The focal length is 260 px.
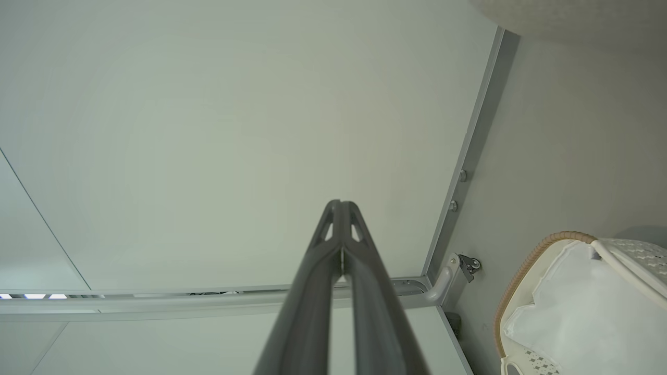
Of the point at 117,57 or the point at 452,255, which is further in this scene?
the point at 452,255

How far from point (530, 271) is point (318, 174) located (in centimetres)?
49.1

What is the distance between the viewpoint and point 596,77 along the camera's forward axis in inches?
16.22

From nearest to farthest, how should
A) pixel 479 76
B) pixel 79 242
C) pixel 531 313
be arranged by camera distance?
pixel 531 313
pixel 479 76
pixel 79 242

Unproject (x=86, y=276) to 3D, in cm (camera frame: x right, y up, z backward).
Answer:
(-78.7, -28.7, -77.7)

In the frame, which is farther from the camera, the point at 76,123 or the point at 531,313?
the point at 76,123

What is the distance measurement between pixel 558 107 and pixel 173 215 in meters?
0.940

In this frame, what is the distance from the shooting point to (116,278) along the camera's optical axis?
798mm

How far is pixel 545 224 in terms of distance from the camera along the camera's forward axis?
0.519 m

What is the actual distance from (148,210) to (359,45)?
2.226 feet

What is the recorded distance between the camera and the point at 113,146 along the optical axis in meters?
0.579

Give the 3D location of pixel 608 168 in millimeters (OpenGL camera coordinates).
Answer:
(451, 30, -397)

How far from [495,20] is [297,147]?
0.468 m

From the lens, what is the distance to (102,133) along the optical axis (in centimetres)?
56.0

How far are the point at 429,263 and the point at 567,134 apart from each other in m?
0.585

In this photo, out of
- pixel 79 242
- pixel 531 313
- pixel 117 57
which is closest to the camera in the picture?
pixel 531 313

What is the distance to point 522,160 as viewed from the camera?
1.882 feet

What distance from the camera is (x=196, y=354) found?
64.5 centimetres

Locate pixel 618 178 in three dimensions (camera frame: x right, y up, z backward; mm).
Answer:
(453, 13, -384)

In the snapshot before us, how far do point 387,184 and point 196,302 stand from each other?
66.6cm

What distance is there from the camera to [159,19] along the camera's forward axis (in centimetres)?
48.1

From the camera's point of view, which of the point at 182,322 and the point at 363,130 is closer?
the point at 363,130

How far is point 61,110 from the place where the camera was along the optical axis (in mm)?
526
